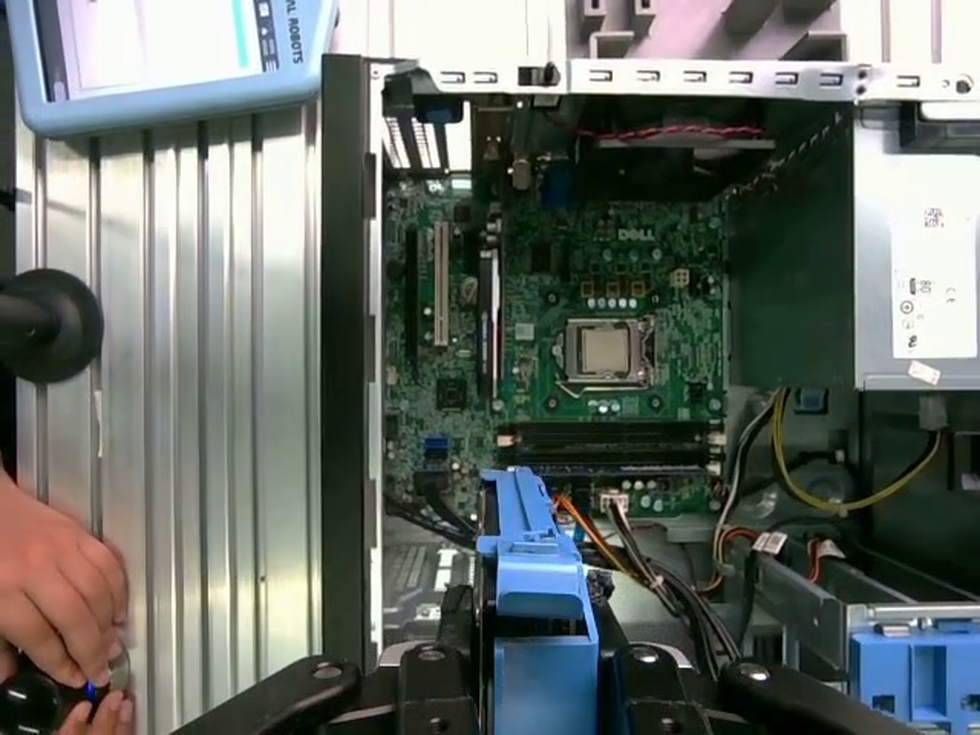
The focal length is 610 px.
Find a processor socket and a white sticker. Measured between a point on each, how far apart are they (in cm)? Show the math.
Processor socket: pixel (607, 351), depth ≈ 43.0 cm
White sticker: pixel (934, 241), depth ≈ 29.7 cm
Offset across the image ≈ 14.6 cm
Depth offset = 43.0 − 29.7 = 13.3 cm
Straight-line distance = √(offset across the image² + depth offset²) = √(14.6² + 13.3²) = 19.7 cm
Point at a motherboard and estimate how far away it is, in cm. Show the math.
Position in the image: (556, 333)
Opposite edges: (552, 489), (556, 208)
Size in the image = √((556 − 552)² + (489 − 208)²) = 281 px
True size ≈ 19.9 cm
Distance from the camera = focal length × true size / size in the image = 610 × 19.9 / 281 = 43.2 cm
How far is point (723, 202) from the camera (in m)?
0.441
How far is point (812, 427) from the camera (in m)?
0.448
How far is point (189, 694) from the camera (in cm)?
44.7
